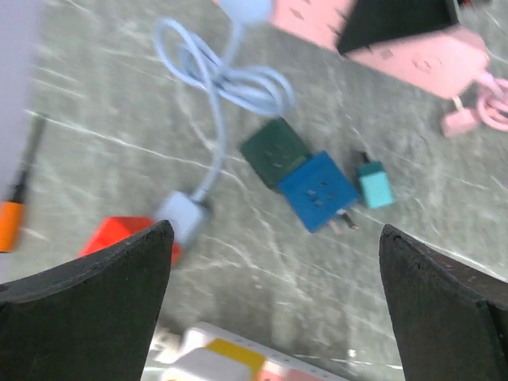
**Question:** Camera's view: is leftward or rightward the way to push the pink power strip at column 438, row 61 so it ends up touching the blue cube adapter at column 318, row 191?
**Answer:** leftward

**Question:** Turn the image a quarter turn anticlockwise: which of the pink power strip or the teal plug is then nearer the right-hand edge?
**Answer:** the teal plug

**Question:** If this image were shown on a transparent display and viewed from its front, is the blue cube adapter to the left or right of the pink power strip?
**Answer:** left

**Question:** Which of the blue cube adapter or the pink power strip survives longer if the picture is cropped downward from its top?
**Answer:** the blue cube adapter

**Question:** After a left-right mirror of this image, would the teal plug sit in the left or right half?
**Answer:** left

